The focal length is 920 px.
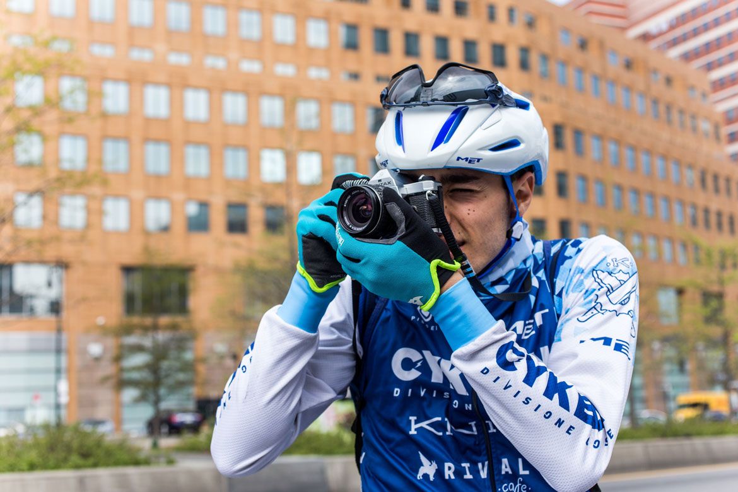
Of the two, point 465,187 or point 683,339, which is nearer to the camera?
point 465,187

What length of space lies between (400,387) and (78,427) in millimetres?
13615

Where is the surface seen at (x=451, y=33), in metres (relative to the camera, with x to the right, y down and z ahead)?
(5.90, -15.25, 66.12)

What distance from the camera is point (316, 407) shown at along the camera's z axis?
86.9 inches

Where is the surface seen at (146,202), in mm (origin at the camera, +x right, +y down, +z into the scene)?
(-13612, -2684, 56500)

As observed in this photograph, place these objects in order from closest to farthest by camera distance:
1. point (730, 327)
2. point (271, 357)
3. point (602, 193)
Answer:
1. point (271, 357)
2. point (730, 327)
3. point (602, 193)

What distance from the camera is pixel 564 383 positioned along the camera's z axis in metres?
1.82

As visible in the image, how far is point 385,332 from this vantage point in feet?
7.04

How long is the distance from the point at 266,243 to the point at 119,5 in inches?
992

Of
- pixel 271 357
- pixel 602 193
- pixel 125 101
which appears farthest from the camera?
pixel 602 193

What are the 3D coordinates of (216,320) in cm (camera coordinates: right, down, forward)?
(-868, 426, 5259)

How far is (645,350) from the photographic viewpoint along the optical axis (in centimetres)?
4694

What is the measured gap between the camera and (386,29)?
6481cm

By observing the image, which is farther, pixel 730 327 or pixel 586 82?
pixel 586 82

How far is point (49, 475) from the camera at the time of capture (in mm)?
11766

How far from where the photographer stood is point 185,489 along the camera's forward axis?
12859mm

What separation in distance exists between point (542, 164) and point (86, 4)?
6005 centimetres

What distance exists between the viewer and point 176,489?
12.8 m

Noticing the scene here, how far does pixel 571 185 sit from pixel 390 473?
65965mm

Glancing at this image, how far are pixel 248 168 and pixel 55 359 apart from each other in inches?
654

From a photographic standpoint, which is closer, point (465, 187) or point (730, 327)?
point (465, 187)

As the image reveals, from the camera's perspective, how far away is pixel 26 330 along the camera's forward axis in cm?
5303

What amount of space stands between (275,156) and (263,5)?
488 inches
